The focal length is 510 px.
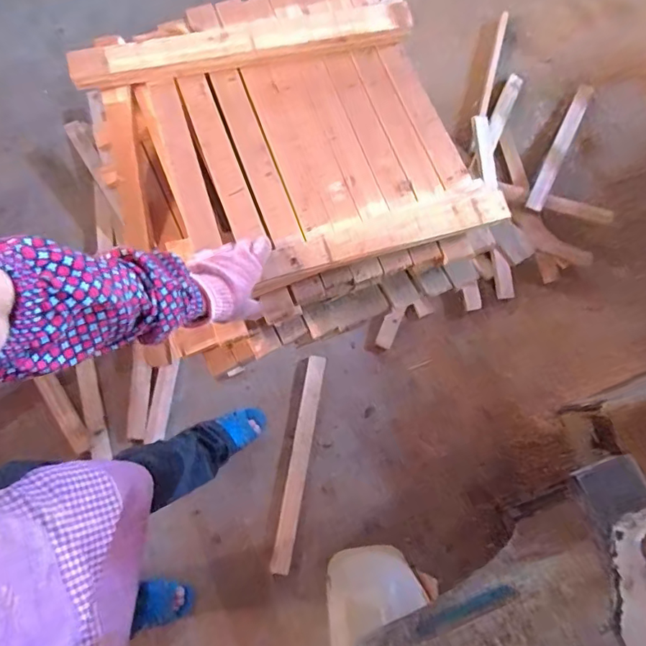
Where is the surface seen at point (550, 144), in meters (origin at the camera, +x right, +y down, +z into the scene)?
(0.677, -0.529, 1.506)

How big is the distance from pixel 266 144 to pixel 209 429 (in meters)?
0.73

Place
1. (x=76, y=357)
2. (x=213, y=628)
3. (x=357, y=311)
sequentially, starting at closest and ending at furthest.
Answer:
(x=76, y=357), (x=357, y=311), (x=213, y=628)

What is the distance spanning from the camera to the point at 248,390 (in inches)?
52.00

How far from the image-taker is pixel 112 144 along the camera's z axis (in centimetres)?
87.2

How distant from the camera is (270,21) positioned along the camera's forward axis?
801 mm

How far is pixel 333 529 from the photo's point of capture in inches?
47.35

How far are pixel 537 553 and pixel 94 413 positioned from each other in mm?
1042

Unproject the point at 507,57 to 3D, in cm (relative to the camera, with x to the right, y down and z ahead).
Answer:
(60.2, -86.5, 165.4)

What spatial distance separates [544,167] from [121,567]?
4.675 feet

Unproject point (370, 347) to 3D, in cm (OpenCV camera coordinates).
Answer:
(12.0, 6.3, 129.2)

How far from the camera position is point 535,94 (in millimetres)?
1656

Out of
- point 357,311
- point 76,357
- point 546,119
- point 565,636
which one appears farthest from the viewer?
point 546,119

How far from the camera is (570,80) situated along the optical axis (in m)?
1.64

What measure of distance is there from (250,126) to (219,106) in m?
0.06

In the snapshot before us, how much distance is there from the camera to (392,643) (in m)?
0.71

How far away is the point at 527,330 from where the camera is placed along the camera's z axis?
1400mm

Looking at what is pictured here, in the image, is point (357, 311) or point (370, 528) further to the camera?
point (370, 528)

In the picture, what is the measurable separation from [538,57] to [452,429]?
4.065 feet

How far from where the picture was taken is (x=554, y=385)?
1.35m

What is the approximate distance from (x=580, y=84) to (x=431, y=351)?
40.61 inches

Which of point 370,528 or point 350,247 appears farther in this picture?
point 370,528

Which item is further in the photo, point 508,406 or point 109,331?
point 508,406
